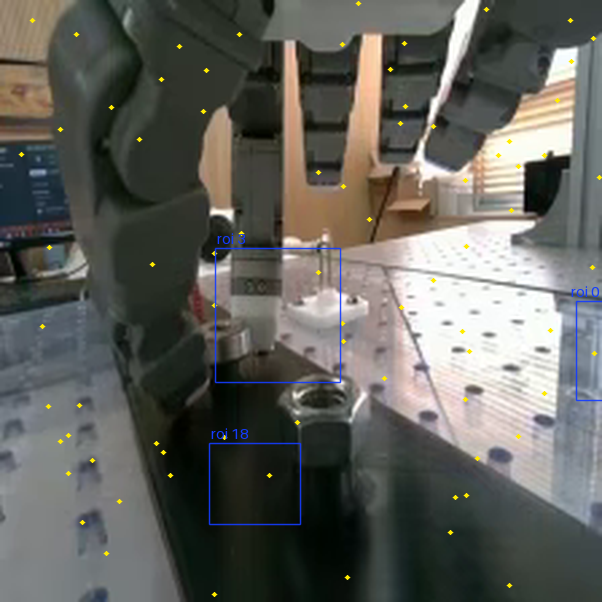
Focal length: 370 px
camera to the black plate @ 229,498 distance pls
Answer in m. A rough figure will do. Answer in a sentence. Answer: The range from the camera to the black plate @ 229,498 is 0.09 meters.
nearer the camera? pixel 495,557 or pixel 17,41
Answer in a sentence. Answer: Between pixel 495,557 and pixel 17,41, the lens is nearest to pixel 495,557.
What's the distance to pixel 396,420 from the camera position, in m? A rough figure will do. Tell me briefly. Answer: Pixel 396,420 sits 0.11 meters from the camera.
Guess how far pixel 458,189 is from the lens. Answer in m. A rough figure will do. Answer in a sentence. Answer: From the look of it, pixel 458,189 is 2.80 meters from the camera.
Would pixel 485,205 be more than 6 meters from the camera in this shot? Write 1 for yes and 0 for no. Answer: 0
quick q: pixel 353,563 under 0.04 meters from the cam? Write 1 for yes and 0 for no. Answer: 0
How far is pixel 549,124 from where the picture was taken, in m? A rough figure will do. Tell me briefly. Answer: The distance from the camera to pixel 549,124 is 2.33 meters.
